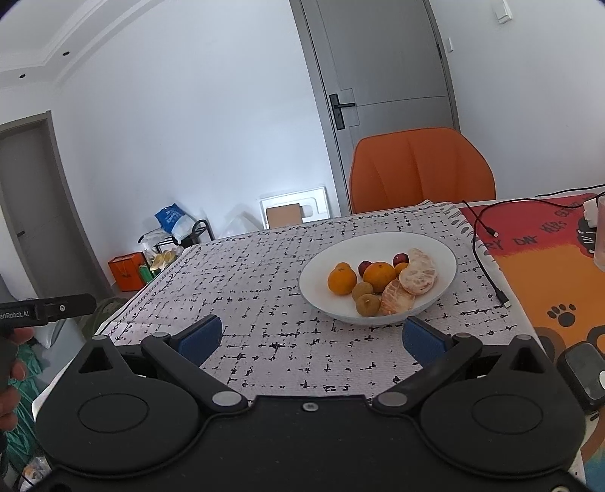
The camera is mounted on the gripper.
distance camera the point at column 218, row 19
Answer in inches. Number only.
53.9
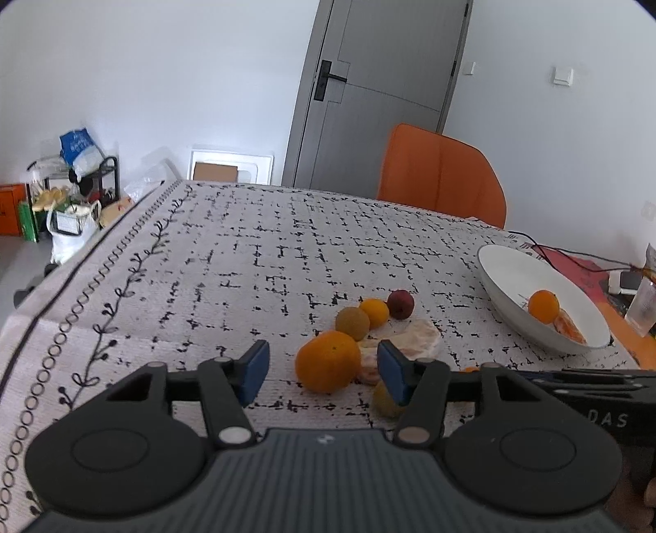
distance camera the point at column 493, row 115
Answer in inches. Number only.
46.4
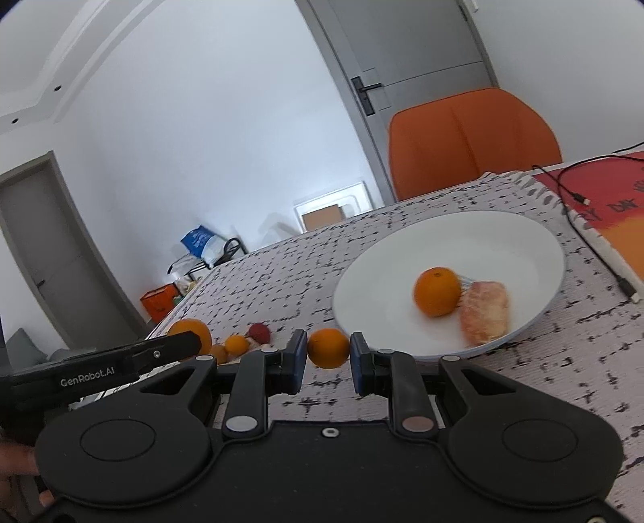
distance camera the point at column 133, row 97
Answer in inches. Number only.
62.3
